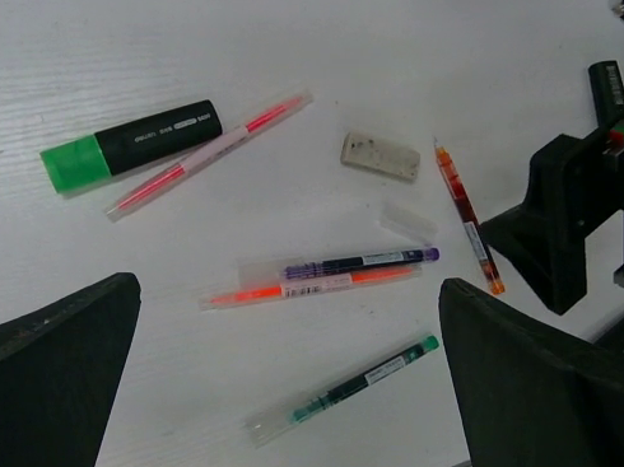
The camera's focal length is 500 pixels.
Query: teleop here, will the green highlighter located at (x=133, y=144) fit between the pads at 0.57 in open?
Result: No.
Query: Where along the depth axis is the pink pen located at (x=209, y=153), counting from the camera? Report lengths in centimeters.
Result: 31.2 cm.
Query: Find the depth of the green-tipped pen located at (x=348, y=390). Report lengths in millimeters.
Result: 325 mm.
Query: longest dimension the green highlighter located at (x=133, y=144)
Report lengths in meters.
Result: 0.104 m.
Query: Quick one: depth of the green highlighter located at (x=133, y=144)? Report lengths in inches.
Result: 11.5 in.
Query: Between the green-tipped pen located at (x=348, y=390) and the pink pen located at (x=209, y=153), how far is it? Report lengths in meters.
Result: 0.177 m.
